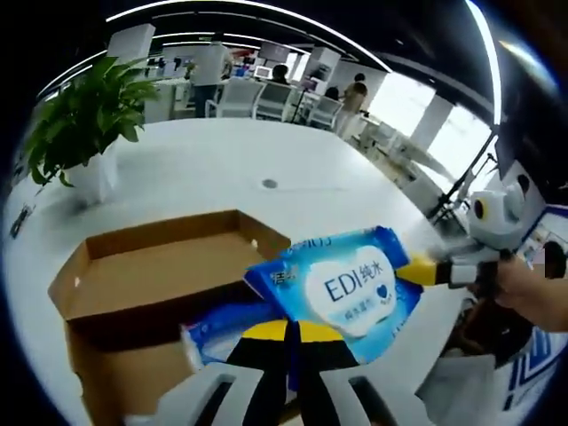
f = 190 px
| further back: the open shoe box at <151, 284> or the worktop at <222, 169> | The worktop. |
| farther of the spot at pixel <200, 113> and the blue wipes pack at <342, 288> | The spot at pixel <200, 113>. |
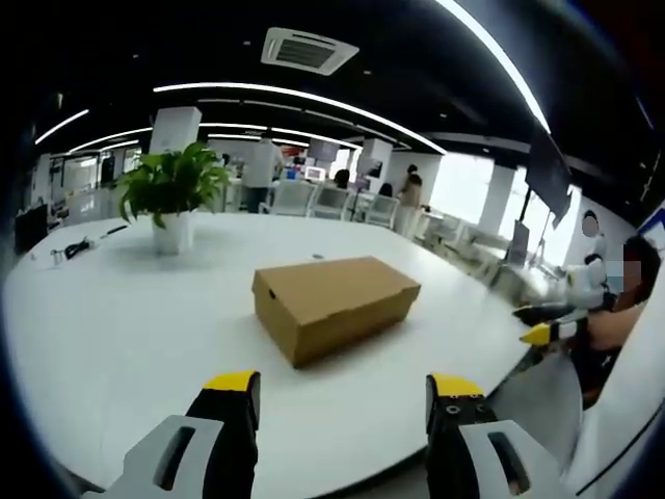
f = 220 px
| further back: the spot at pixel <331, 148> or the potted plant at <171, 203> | The spot at pixel <331, 148>. |
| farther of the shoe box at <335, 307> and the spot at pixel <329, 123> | The spot at pixel <329, 123>. |
